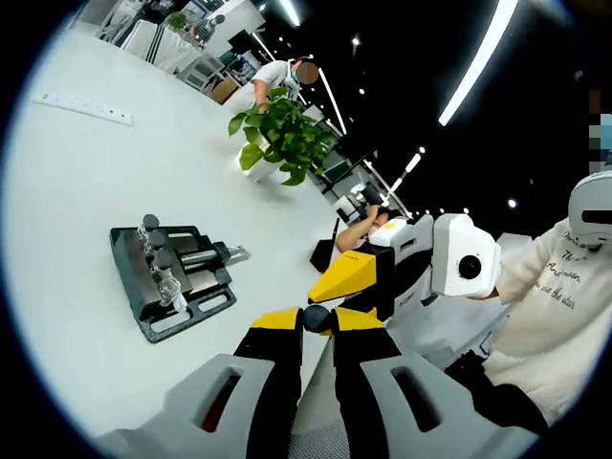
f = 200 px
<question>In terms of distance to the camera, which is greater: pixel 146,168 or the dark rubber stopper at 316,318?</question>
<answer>pixel 146,168</answer>
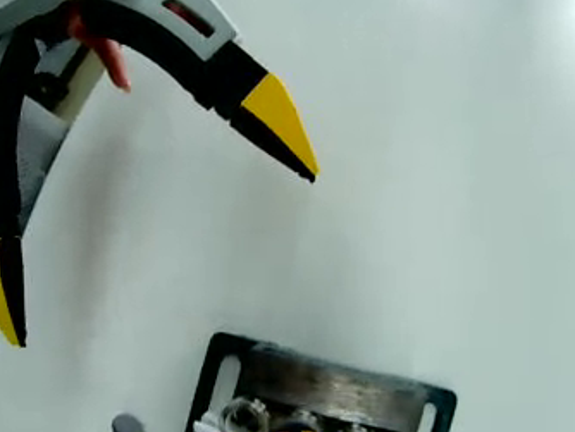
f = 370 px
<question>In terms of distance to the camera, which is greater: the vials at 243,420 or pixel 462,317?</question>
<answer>pixel 462,317</answer>
